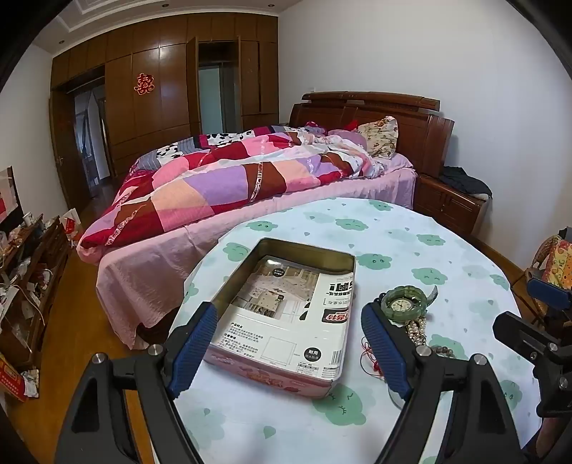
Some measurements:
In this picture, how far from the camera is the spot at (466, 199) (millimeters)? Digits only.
1038
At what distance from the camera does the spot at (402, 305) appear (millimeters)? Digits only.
264
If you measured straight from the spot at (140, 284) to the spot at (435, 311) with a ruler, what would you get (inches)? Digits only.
34.5
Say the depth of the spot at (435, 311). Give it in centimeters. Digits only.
26.3
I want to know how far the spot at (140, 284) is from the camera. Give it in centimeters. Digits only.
67.7
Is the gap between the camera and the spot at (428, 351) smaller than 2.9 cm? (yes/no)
no
